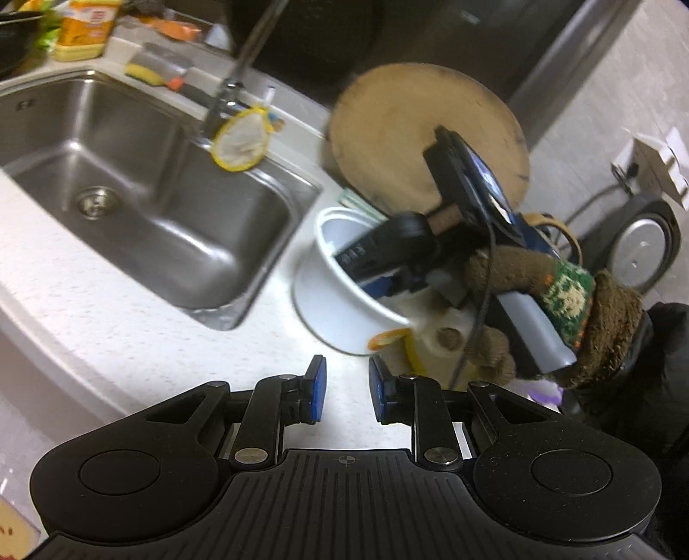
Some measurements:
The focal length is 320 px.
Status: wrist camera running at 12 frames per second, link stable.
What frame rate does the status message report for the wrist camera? The wrist camera is running at 12 frames per second.
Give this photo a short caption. Gripper beside a kitchen sink
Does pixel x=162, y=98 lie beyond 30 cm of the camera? yes
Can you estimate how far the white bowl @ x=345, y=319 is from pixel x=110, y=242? 48.6 cm
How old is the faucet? Can't tell from the photo
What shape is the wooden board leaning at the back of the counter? Round
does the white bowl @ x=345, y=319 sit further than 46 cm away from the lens no
